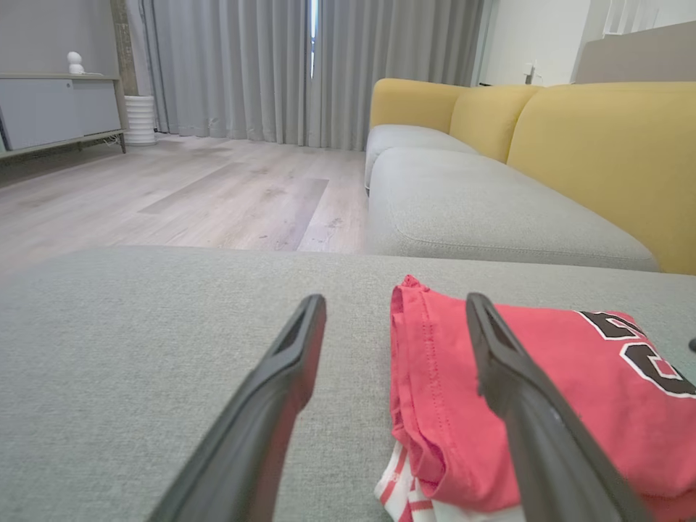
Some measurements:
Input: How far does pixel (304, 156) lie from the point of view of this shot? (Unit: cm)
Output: It's roughly 302.9 centimeters from the lens.
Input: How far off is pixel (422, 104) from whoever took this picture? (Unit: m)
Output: 2.568 meters, roughly.
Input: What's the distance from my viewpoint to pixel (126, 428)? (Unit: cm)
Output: 20.3 centimeters from the camera.
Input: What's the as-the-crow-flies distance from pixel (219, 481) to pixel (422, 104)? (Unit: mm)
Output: About 2834 millimeters.
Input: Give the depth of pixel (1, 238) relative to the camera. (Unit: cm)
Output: Pixel (1, 238) sits about 132.2 centimeters away.
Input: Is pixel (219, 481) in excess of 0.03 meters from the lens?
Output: Yes.
